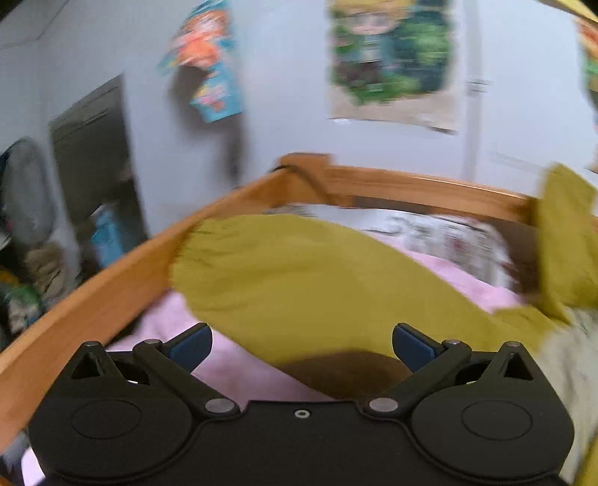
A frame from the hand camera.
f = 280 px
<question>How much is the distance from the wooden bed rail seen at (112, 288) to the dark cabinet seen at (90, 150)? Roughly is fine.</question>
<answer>About 1000 millimetres</answer>
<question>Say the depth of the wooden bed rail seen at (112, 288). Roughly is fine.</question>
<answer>About 213 millimetres</answer>
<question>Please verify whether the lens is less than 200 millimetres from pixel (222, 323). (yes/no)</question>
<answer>No</answer>
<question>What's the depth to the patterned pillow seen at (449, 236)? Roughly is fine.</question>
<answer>About 408 millimetres</answer>
